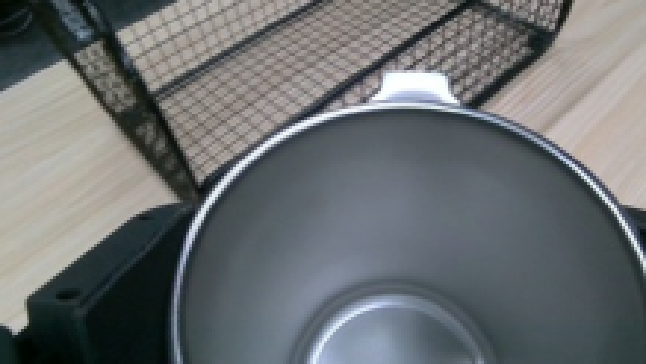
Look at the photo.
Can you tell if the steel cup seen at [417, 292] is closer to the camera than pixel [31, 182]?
Yes
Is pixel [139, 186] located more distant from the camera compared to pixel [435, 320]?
Yes
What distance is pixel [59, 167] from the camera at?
The camera is 0.358 metres from pixel [59, 167].
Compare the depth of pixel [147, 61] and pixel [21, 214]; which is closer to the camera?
Should be pixel [21, 214].
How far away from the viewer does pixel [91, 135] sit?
Around 0.375 metres.
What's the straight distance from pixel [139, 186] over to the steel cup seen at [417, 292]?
I'd say 0.278 metres.
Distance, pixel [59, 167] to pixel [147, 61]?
Just about 0.130 metres.
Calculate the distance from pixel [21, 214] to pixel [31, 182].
Just about 0.030 metres.
